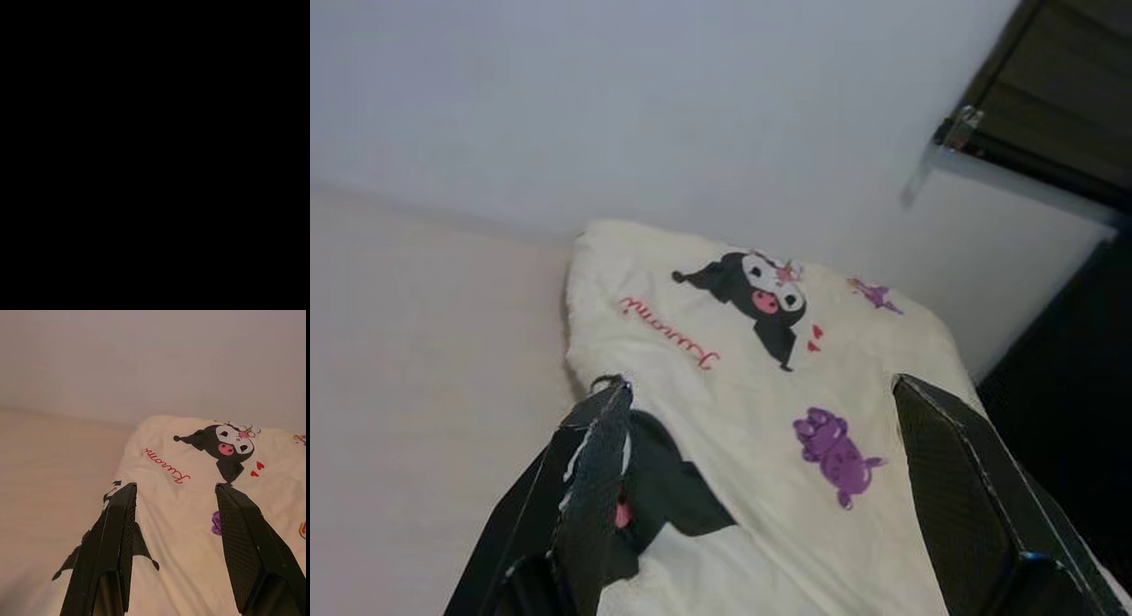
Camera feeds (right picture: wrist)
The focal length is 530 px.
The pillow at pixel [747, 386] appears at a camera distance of 64.0 cm.
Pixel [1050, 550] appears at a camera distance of 6.7 cm.
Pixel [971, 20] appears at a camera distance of 80.5 cm.
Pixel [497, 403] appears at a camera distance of 54.2 cm.
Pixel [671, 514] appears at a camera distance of 44.0 cm.
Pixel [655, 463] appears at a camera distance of 46.7 cm.
